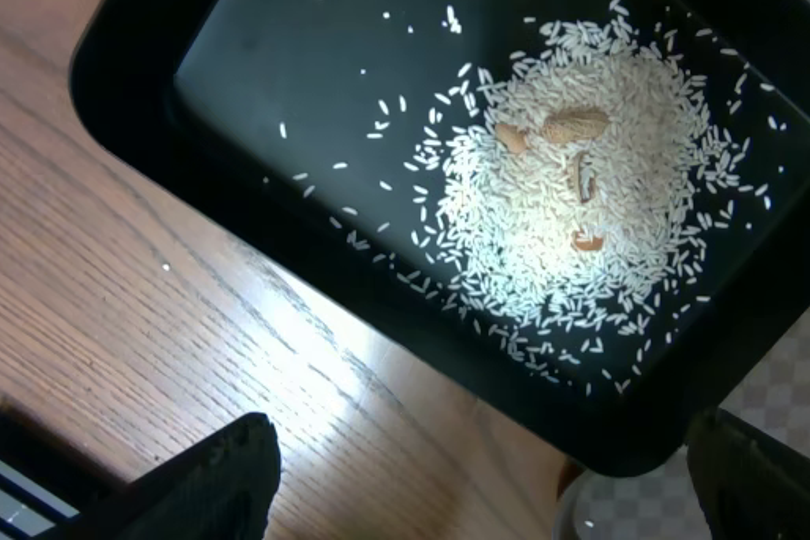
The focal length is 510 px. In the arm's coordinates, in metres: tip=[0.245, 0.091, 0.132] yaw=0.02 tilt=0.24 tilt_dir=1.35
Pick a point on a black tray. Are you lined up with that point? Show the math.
Black tray: pixel (618, 435)
Spot straight below the gripper: (459, 263)
Gap right in the picture: about 0.075 m
Gap up in the picture: about -0.082 m
Picture right, in the arm's axes = (cos(yaw), sin(yaw)) = (cos(0.02), sin(0.02)) = (1.000, 0.020)
Picture up, in the arm's axes = (-sin(yaw), cos(yaw)) = (-0.020, 1.000)
Move = gap right * picture right + gap up * picture up = 0.075 * (1.000, 0.020) + (-0.082) * (-0.020, 1.000) = (0.077, -0.081) m
Goal = tip + move = (0.245, 0.091) + (0.077, -0.081) = (0.322, 0.010) m
Distance to move = sqrt(0.077^2 + (-0.081)^2) = 0.112 m
Lined up (within 0.02 m)? 0.112 >= 0.02, so no
